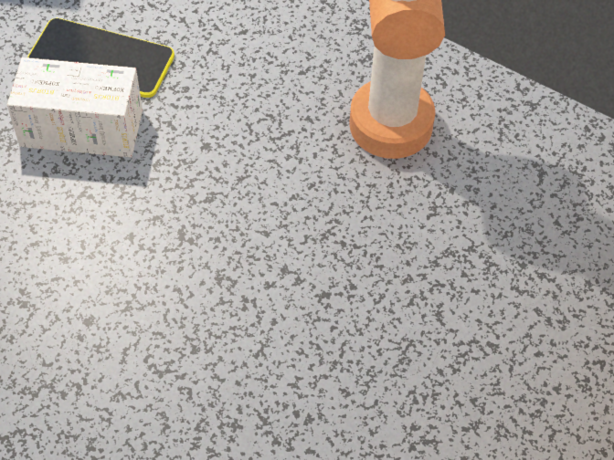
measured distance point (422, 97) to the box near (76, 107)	1.2 ft
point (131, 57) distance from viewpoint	4.5 ft
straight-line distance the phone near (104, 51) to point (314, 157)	0.9 ft
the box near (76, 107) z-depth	4.1 ft
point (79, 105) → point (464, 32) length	3.9 ft
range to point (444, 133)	4.3 ft
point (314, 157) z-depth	4.3 ft
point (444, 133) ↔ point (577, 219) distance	0.6 ft
